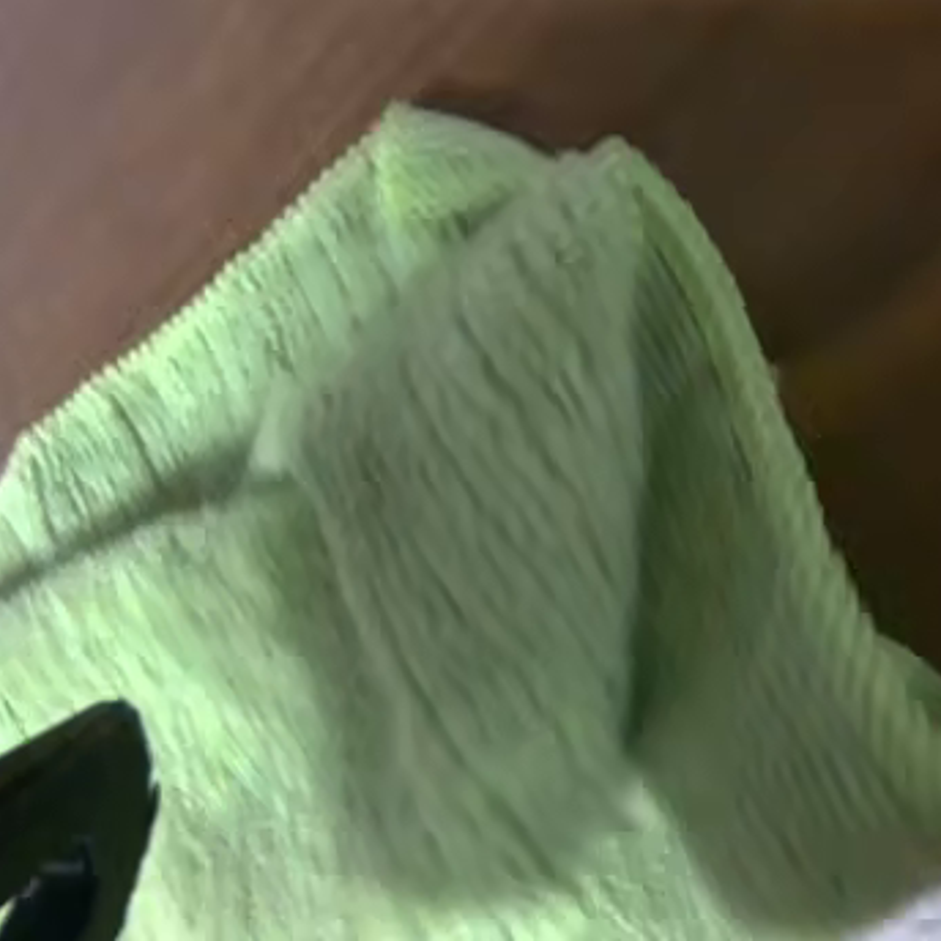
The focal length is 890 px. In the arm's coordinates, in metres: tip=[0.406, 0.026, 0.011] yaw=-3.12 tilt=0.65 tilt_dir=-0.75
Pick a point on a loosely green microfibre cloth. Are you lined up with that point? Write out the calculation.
Loosely green microfibre cloth: at (406, 529)
Where the gripper would land if lowered straight down: (579, 748)
Gap right in the image ≈ -0.019 m
Gap up in the image ≈ 0.025 m
Image right, in the arm's axes = (cos(yaw), sin(yaw)) = (cos(-3.12), sin(-3.12)) = (-1.000, -0.022)
Image up, in the arm's axes = (-sin(yaw), cos(yaw)) = (0.022, -1.000)
Move = gap right * image right + gap up * image up = -0.019 * (-1.000, -0.022) + 0.025 * (0.022, -1.000) = (0.020, -0.025) m
Goal = tip + move = (0.406, 0.026) + (0.020, -0.025) = (0.426, 0.001) m
Distance to move = sqrt(0.020^2 + (-0.025)^2) = 0.032 m
Lined up (within 0.02 m)? 0.032 >= 0.02, so no
